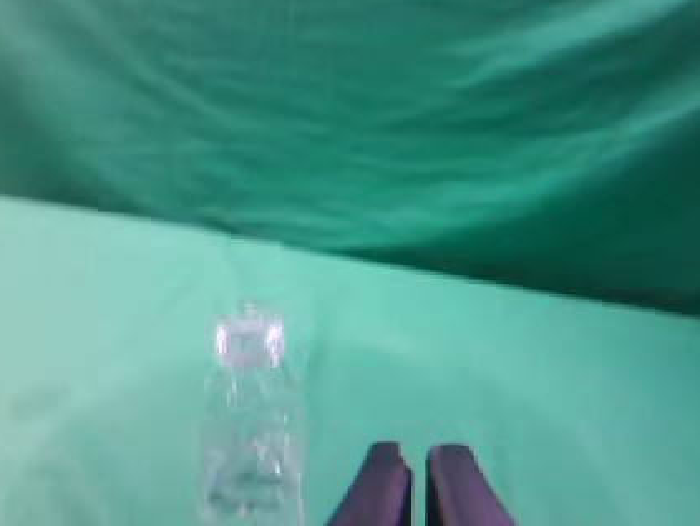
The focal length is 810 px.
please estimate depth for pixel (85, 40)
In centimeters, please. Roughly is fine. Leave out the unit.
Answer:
79
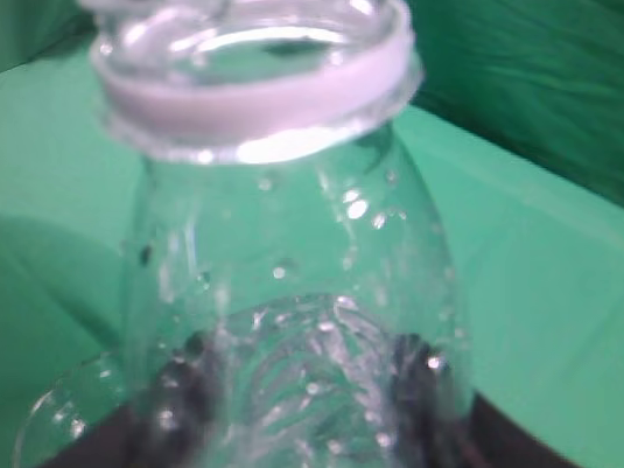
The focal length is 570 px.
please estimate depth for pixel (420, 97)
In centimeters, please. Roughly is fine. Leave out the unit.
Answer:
54
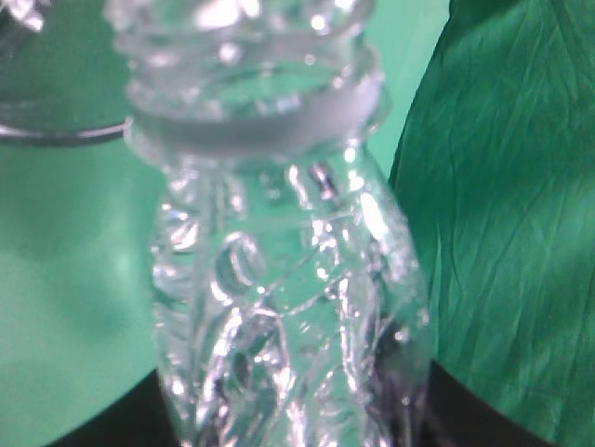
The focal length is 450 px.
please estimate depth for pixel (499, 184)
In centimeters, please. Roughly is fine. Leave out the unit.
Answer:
39
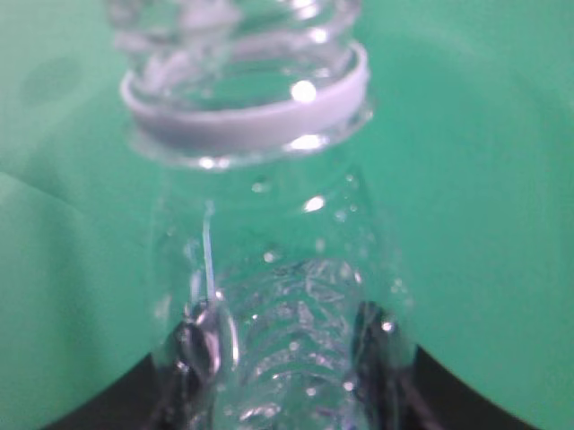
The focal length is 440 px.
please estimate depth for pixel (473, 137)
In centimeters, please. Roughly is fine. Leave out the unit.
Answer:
28
